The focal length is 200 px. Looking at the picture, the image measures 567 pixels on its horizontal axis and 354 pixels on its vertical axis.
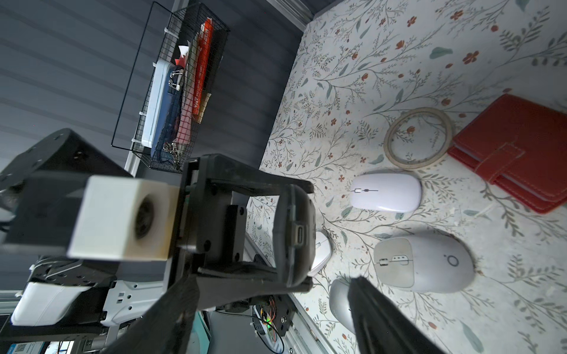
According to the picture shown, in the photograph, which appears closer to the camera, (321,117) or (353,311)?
(353,311)

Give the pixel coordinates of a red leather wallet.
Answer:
(516,149)

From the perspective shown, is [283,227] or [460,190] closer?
[283,227]

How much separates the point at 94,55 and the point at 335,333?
751mm

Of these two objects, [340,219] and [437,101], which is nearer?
[437,101]

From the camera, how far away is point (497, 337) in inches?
7.91

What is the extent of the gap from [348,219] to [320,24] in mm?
557

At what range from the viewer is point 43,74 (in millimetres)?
435

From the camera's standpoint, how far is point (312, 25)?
0.65 meters

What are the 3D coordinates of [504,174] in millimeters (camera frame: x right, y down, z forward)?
(242, 1, 209)

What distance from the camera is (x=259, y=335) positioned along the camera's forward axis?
467mm

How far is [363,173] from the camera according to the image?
1.207 feet

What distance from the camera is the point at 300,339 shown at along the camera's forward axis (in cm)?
39.1

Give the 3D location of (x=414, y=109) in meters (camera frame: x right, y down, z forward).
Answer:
(0.219, -0.093, 0.310)

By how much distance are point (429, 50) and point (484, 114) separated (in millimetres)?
149

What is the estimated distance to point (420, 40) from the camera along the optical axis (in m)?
0.34

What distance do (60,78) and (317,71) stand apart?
62.1 cm

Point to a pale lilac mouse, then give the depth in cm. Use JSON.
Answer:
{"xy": [386, 191], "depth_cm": 30.4}

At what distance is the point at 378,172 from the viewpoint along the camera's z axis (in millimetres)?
346
